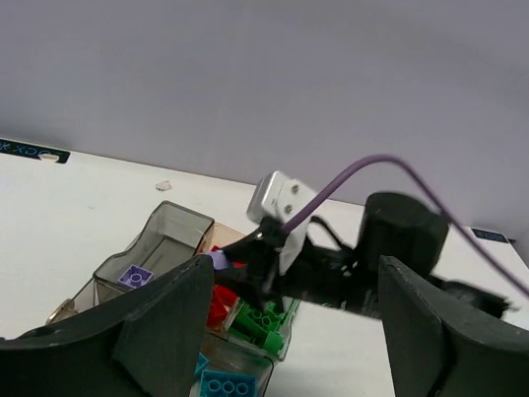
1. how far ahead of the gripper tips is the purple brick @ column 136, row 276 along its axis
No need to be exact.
7 in
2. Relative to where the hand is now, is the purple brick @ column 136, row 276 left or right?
left
